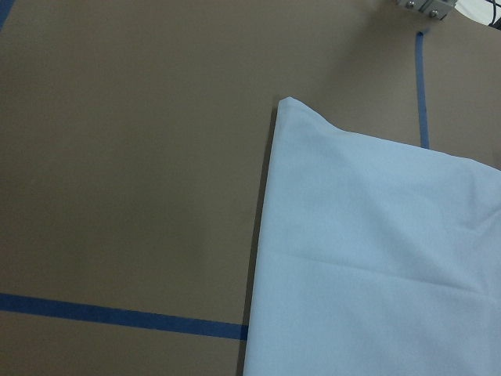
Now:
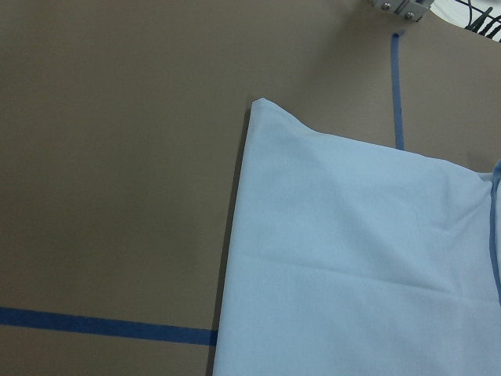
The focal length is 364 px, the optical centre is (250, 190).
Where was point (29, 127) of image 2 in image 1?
[65, 125]
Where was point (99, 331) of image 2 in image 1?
[134, 324]
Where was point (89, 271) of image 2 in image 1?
[125, 266]
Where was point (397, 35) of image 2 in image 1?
[421, 33]
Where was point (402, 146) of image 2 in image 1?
[427, 145]
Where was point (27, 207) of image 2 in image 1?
[65, 203]
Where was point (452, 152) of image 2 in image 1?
[478, 151]
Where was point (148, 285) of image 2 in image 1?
[181, 280]
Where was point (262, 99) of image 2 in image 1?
[289, 98]
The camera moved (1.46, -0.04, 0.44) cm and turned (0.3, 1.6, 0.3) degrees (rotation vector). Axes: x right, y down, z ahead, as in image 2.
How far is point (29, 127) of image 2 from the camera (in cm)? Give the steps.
Match in image 1: (65, 125)
Lens distortion: small
With the camera's turn undone = (65, 125) rotated by (-0.3, -1.6, -0.3) degrees = (52, 127)
Disparity in x = 52 - 29 = 23 px
Pixels from centre = 52 - 250 = -198 px
Depth = (focal length * move right - pixels from centre * move ahead) / disparity = (364 * 1.46 - (-198) * 0.44) / 23 = (531.44 - (-87.12)) / 23 = 618.56 / 23 = 26.9 cm
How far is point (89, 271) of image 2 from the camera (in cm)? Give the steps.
Match in image 1: (125, 266)
Lens distortion: small
With the camera's turn undone = (125, 266) rotated by (-0.3, -1.6, -0.3) degrees = (114, 269)
Disparity in x = 114 - 89 = 25 px
Pixels from centre = 114 - 250 = -136 px
Depth = (focal length * move right - pixels from centre * move ahead) / disparity = (364 * 1.46 - (-136) * 0.44) / 25 = (531.44 - (-59.84)) / 25 = 591.28 / 25 = 23.7 cm
